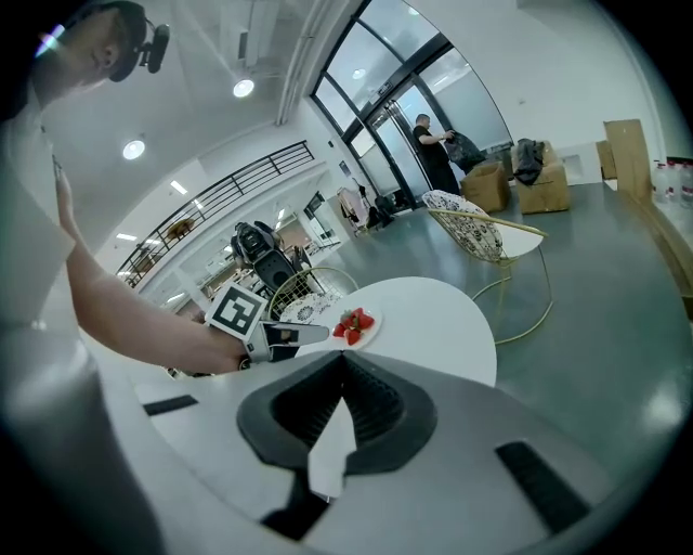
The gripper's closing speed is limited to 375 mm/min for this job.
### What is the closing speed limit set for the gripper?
The closing speed limit is 375 mm/min.

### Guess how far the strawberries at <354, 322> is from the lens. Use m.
0.41

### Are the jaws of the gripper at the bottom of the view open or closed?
Closed on a white object

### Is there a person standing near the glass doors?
Yes, there is.

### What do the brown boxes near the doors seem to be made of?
They seem to be made of cardboard.

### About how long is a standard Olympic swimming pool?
50 metres

